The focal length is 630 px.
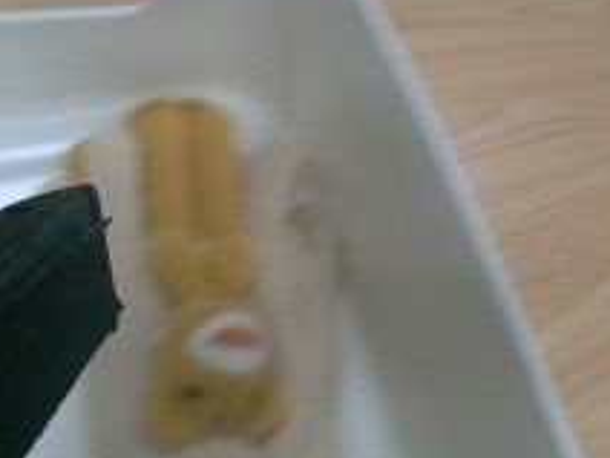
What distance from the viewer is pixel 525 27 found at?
352 mm

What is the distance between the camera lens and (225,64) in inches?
10.63

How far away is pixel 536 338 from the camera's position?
0.891ft

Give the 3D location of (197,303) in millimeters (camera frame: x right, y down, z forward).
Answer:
(-38, 27, 232)

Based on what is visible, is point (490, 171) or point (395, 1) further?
point (395, 1)

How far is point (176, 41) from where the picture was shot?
253mm

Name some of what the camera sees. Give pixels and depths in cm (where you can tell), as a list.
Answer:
- toy [202, 332]: 22.5 cm
- bin wall [444, 257]

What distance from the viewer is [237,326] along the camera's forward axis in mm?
228

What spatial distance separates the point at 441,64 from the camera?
0.323 m

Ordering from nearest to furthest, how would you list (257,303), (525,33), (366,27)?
(366,27)
(257,303)
(525,33)

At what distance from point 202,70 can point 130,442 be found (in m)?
0.149

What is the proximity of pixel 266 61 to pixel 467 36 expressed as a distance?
13.2 cm

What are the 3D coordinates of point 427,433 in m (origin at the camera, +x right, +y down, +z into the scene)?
(0.045, 0.074, 0.225)

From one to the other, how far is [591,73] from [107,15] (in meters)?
0.268

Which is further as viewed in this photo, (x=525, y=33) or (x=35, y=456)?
(x=525, y=33)

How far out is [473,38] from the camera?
337mm

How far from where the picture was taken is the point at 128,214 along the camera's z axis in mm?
245

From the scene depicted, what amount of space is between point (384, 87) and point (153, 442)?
143 mm
